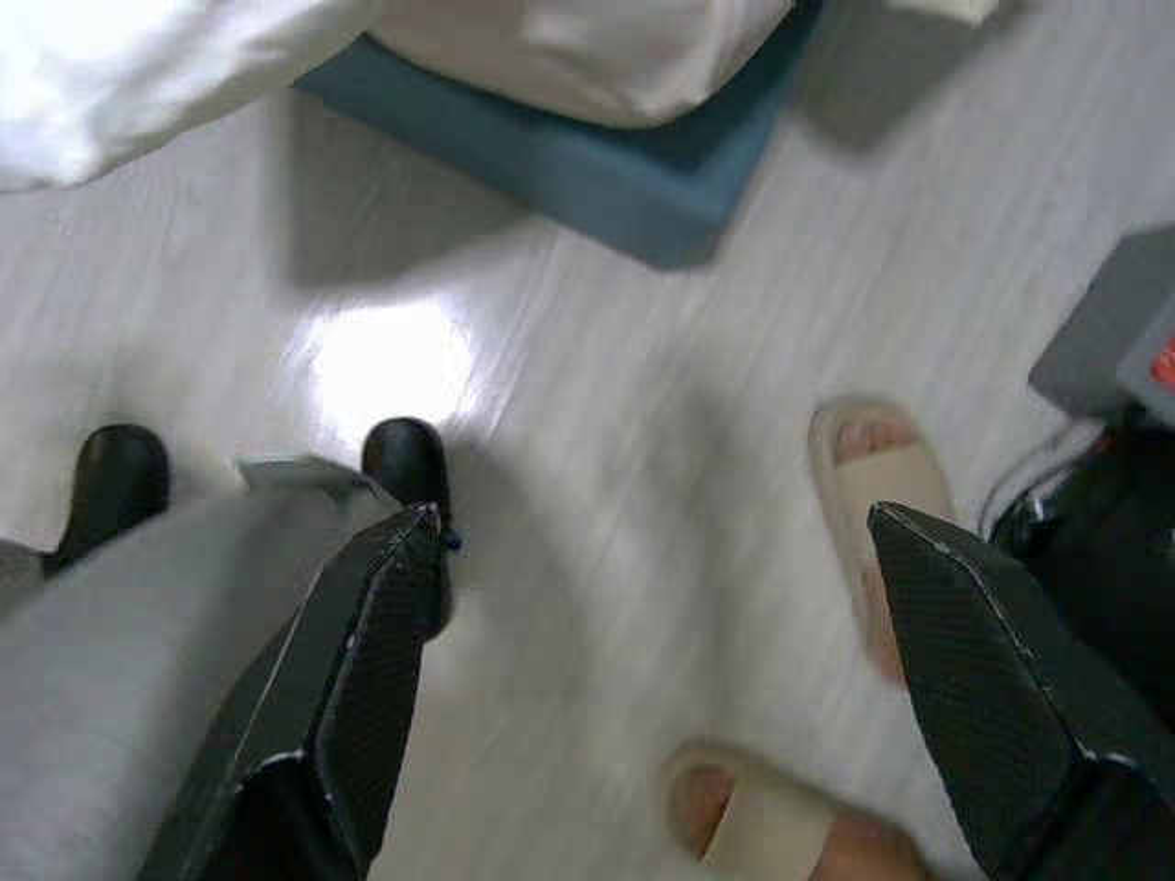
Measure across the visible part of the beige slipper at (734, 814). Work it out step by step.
Real size ≈ 14.7 cm
Edge pixels: (663, 784), (822, 852)
Size in pixels = √((822 − 663)² + (852 − 784)²) = 173 px
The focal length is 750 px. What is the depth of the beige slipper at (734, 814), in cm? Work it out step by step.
Distance from the camera = focal length × real size ÷ size in pixels = 750 × 14.7 ÷ 173 = 63.7 cm
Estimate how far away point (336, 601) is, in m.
0.085
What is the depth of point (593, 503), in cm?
69.8
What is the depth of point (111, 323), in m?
0.643
